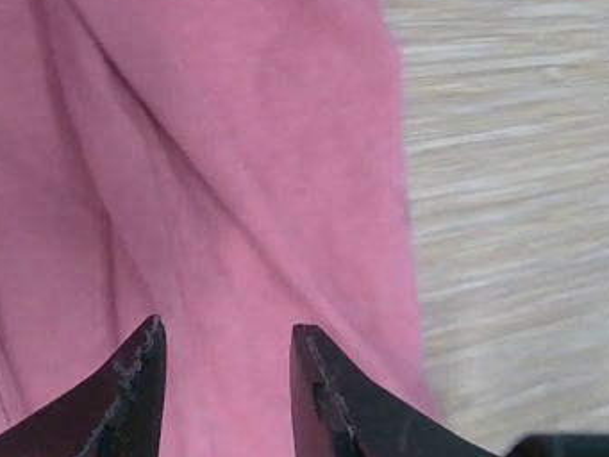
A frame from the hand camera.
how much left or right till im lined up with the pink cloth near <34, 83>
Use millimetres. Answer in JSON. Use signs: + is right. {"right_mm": -48}
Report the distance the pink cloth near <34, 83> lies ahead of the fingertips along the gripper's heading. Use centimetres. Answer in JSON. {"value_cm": 6.0}
